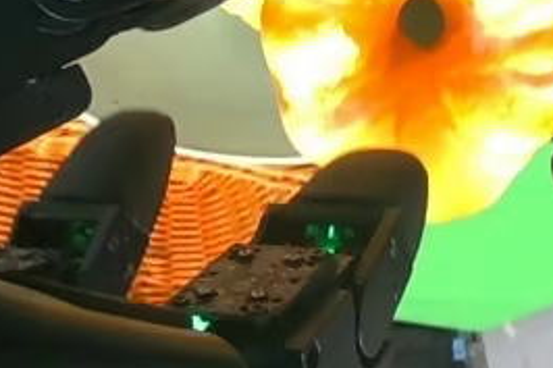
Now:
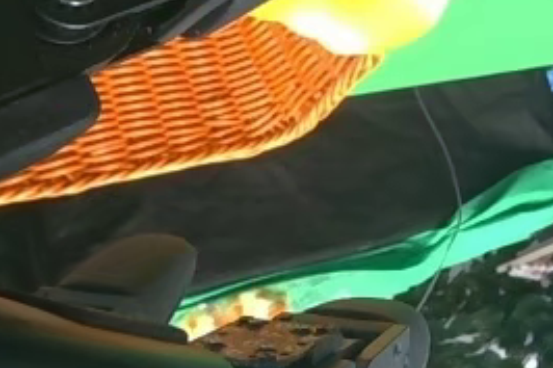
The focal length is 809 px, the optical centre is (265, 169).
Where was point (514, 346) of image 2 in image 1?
out of view
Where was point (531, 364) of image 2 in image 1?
out of view
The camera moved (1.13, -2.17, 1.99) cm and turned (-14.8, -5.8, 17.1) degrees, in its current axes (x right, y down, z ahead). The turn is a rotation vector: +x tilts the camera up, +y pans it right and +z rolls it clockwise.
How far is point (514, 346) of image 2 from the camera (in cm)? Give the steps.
In image 1: out of view, so can't triangulate
Depth by eye ≈ 437.4 cm
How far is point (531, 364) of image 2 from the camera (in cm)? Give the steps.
In image 1: out of view, so can't triangulate
Depth by eye ≈ 441.2 cm
